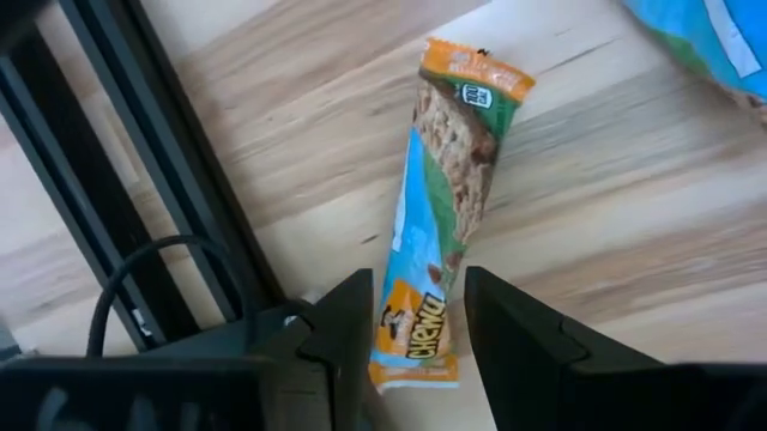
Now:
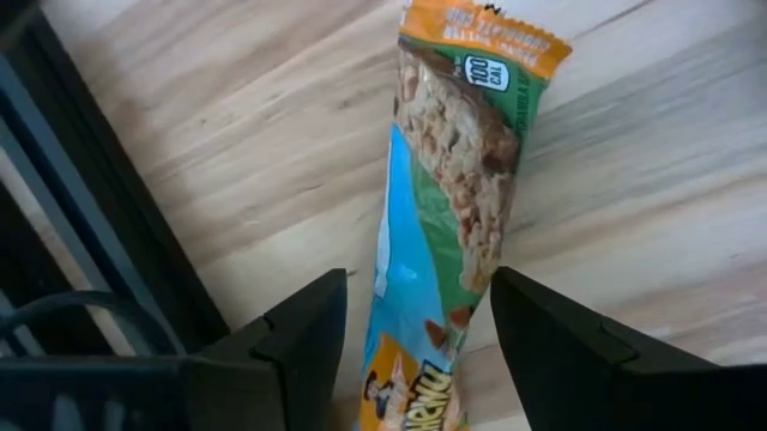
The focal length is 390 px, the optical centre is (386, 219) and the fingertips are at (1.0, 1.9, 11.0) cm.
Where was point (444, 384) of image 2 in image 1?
[439, 310]
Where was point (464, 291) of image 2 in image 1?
[456, 242]
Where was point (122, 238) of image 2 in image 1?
[207, 198]
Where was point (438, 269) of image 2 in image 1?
[438, 228]
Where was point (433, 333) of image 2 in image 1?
[432, 273]
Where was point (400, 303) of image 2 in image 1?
[410, 253]
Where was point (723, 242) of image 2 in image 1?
[640, 220]
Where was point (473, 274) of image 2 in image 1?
[462, 231]
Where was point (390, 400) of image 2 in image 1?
[400, 324]
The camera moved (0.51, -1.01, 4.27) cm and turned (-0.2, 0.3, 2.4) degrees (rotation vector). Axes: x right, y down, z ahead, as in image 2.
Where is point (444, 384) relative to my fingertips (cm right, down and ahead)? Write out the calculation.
Same point in image 1: (439, 310)
Lens distortion: small
With the camera's turn undone = (439, 310) rotated by (0.2, -0.3, -2.4) degrees = (441, 306)
Disparity in y = 306 − 384 = -78 px
Pixels from centre = 306 − 219 = 87 px
Depth = (focal length × move down − pixels from centre × move ahead) / disparity = (390 × (-1.01) − 87 × 4.27) / (-78) = (-393.9 − 371.49) / (-78) = -765.39 / (-78) = 9.8 cm
Right of the camera = (x − centre x) × depth / focal length = (444 − 386) × 9.8 / 390 = 1.5 cm
Down from the camera = (y − centre y) × depth / focal length = (384 − 219) × 9.8 / 390 = 4.1 cm
Offset = (right, down, depth) − fingertips = (1.5, 4.1, 9.8) − (1.0, 1.9, 11.0) = (0.5, 2.2, -1.2) cm
Between the fingers? maybe
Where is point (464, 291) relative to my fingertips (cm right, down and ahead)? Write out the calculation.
Same point in image 1: (456, 242)
Lens distortion: small
With the camera's turn undone = (456, 242) rotated by (0.2, -0.3, -2.4) degrees = (455, 238)
Disparity in y = 238 − 291 = -53 px
Pixels from centre = 238 − 219 = 19 px
Depth = (focal length × move down − pixels from centre × move ahead) / disparity = (390 × (-1.01) − 19 × 4.27) / (-53) = (-393.9 − 81.13) / (-53) = -475.03 / (-53) = 9.0 cm
Right of the camera = (x − centre x) × depth / focal length = (464 − 386) × 9.0 / 390 = 1.8 cm
Down from the camera = (y − centre y) × depth / focal length = (291 − 219) × 9.0 / 390 = 1.7 cm
Offset = (right, down, depth) − fingertips = (1.8, 1.7, 9.0) − (1.0, 1.9, 11.0) = (0.8, -0.2, -2.0) cm
Between the fingers? yes
